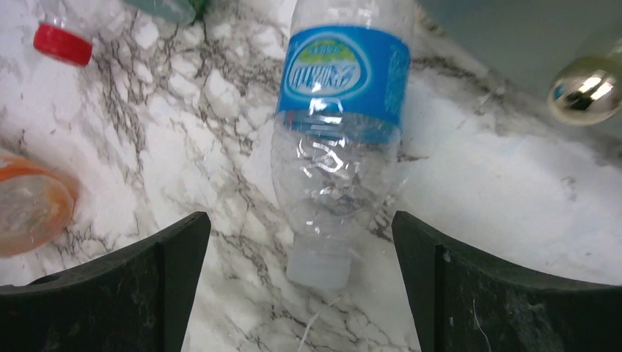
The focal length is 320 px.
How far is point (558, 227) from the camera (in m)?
0.16
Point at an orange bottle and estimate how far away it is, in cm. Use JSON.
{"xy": [37, 193], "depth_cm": 22.0}
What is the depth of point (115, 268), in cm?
8.3
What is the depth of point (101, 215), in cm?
24.2
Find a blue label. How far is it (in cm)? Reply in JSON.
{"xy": [346, 60], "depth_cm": 13.4}
